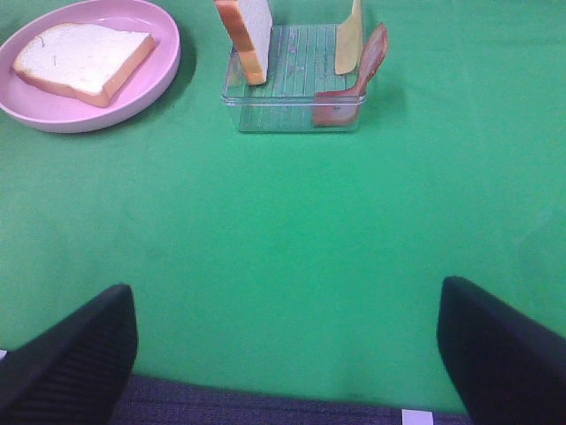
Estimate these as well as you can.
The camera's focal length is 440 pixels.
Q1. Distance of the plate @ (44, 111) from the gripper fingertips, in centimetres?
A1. approx. 44.4 centimetres

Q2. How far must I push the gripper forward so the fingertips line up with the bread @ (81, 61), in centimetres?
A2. approx. 39.7 centimetres

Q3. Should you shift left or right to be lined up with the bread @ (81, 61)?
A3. left

